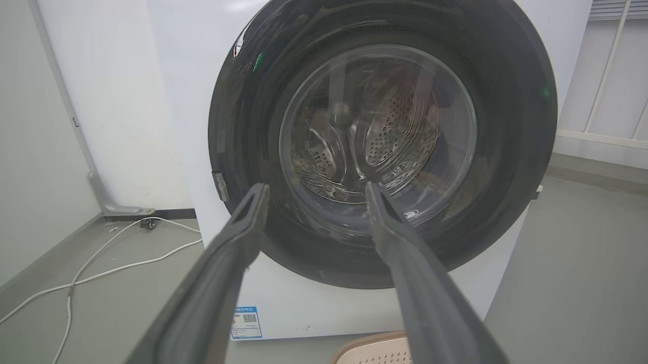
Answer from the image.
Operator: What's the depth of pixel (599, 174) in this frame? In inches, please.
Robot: 50.4 inches
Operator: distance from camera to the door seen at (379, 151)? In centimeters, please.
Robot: 46.0 centimeters
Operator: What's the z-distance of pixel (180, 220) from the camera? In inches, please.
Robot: 43.5 inches
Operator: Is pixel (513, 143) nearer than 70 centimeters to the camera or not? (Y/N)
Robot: Y
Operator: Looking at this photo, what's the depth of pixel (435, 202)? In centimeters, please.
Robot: 44.2 centimeters
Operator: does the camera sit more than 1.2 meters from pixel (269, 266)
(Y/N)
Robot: N
